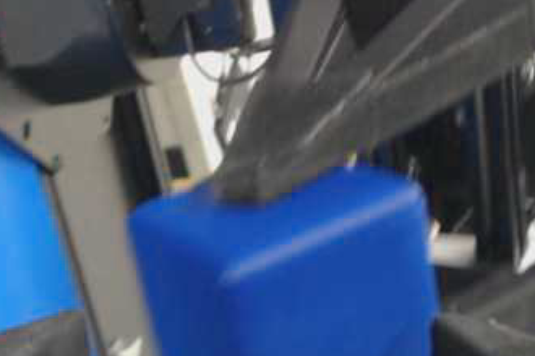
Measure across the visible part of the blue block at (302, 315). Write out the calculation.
Real size: about 5.0 cm
Edges: (155, 334), (435, 299)
Apparent size = sqrt((435 - 155)^2 + (334 - 299)^2) = 282 px
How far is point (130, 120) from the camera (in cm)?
75.0
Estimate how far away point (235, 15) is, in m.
0.58
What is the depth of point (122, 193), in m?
0.74
